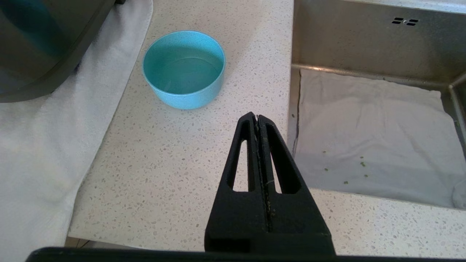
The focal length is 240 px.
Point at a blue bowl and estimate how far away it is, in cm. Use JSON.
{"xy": [183, 62], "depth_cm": 35.1}
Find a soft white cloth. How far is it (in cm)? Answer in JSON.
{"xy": [54, 126], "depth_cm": 32.2}
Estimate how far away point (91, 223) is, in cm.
28.0
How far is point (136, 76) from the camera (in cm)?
36.3
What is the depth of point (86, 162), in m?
0.305
